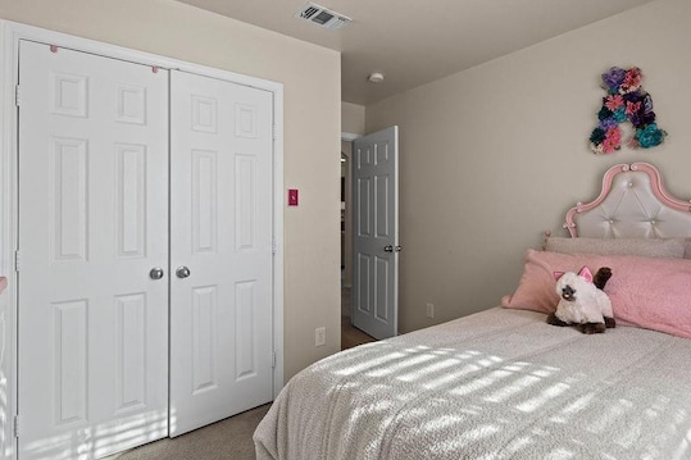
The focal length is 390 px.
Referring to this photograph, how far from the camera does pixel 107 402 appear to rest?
80.8 inches

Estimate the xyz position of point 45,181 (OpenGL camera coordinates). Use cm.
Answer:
(-143, 23, -189)

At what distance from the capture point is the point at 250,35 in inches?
97.8

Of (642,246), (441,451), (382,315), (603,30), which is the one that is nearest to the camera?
(441,451)

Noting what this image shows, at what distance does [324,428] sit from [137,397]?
1438 millimetres

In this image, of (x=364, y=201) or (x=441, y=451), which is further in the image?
(x=364, y=201)

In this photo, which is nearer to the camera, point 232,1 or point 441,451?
point 441,451

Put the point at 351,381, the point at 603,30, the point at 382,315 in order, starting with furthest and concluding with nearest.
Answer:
the point at 382,315 → the point at 603,30 → the point at 351,381

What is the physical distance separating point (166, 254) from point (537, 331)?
6.39 feet

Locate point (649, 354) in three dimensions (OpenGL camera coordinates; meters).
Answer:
(1.11, -0.45, -1.39)

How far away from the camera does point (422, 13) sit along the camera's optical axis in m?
2.31

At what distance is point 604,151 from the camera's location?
2354 millimetres

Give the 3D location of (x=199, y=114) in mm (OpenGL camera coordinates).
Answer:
(-854, 677, -2292)

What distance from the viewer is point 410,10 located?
2279mm

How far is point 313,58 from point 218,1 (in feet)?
2.38

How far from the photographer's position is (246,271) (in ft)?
8.10

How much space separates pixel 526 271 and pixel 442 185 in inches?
54.6

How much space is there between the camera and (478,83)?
3.10 m

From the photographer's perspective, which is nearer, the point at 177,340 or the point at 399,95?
the point at 177,340

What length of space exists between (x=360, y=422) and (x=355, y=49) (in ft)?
8.30

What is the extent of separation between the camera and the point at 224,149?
238 cm

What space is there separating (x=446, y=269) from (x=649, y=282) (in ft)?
5.72

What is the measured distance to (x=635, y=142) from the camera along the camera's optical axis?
2.23 meters
